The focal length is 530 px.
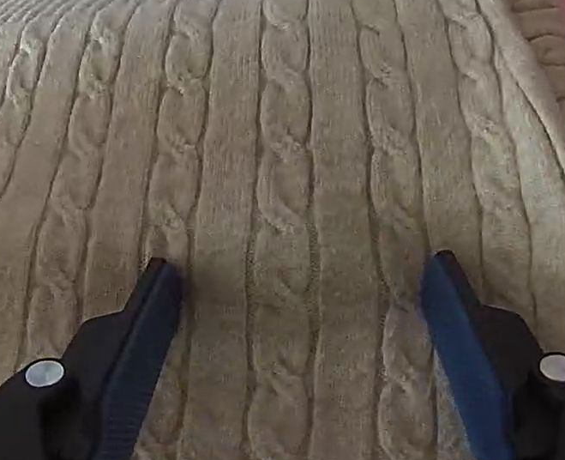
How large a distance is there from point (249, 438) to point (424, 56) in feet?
0.357

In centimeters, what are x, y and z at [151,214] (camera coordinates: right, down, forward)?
(-3.2, -0.3, 12.5)

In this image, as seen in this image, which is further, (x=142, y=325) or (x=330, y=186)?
(x=330, y=186)

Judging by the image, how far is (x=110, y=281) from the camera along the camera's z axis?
0.119m

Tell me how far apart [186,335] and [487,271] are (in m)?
0.069

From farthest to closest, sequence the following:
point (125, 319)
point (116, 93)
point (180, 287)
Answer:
point (116, 93) > point (180, 287) > point (125, 319)

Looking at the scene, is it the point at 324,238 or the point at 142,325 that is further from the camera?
the point at 324,238

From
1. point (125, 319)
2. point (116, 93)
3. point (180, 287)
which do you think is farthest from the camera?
point (116, 93)

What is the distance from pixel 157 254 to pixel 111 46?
0.236 ft

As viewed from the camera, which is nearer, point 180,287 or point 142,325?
point 142,325

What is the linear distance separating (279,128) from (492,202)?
0.056 meters

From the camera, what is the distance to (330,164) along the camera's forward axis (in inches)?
5.04

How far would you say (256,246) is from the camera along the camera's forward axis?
0.121 metres

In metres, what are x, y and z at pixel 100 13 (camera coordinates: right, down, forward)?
(-0.062, -0.071, 0.159)

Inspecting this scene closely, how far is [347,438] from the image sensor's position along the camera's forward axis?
10.4cm

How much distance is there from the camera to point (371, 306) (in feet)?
0.376

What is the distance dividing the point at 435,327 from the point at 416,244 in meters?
0.022

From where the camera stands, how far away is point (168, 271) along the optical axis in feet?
0.363

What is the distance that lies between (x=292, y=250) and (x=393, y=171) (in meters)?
0.032

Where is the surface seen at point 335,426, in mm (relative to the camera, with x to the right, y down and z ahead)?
(11, 42, 105)

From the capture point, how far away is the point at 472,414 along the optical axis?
0.080 meters

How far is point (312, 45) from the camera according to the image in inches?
5.67

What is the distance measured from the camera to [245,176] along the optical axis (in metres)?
0.128
